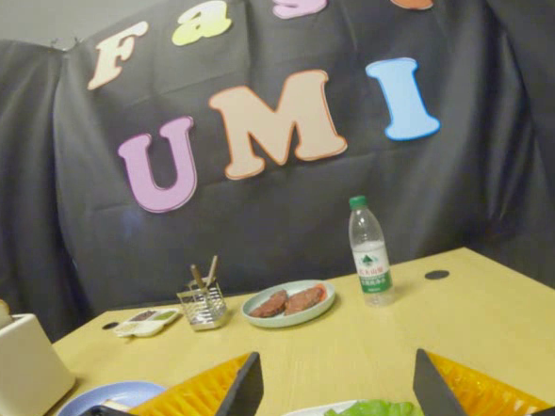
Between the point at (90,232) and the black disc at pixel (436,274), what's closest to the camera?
black disc at pixel (436,274)

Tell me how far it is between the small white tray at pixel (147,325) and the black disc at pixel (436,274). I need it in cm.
71.5

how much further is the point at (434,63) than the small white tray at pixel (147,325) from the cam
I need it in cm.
13.3

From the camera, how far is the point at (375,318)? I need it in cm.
48.2

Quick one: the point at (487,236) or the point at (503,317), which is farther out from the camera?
point at (487,236)

